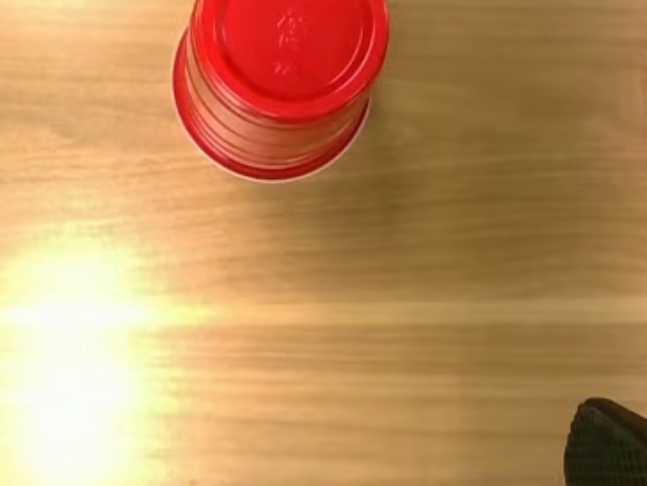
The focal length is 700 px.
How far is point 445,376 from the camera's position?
0.352 m

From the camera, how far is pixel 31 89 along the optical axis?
1.027ft

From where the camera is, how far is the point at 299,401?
13.50 inches

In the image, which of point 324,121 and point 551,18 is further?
point 551,18

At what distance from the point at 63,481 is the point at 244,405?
0.315 ft

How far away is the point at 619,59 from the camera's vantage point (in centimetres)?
35.2

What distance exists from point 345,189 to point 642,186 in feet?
0.477

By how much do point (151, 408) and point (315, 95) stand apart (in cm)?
18.7

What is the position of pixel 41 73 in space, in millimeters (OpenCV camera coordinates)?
(-134, -80, 313)

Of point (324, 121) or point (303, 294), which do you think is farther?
point (303, 294)

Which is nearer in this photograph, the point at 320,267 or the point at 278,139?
the point at 278,139

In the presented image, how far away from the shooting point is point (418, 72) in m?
0.338

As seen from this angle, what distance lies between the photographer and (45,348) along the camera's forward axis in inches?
12.74

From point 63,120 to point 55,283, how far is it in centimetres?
7.9

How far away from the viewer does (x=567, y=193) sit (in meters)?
0.353

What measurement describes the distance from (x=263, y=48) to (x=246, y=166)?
4.24 inches

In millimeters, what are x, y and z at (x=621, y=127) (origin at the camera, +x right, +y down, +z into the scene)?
(143, -57, 354)

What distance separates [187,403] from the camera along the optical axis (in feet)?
1.100

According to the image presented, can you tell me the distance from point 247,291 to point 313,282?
0.105 ft

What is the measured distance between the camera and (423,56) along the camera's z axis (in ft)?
1.109

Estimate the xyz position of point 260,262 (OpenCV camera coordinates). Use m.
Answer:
(-0.031, 0.009, 0.335)

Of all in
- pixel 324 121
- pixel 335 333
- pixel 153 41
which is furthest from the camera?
pixel 335 333

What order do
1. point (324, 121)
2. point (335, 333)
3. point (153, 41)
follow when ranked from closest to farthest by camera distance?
point (324, 121), point (153, 41), point (335, 333)
